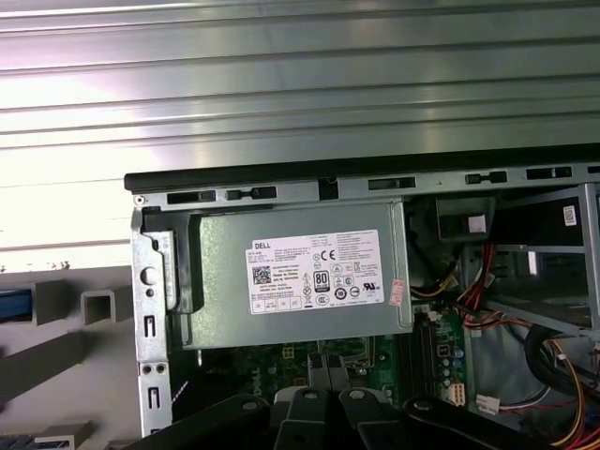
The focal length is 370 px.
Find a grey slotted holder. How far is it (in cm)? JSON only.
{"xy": [66, 302], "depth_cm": 36.0}
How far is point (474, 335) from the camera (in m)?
0.363
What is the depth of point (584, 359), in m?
0.375
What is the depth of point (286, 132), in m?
0.380
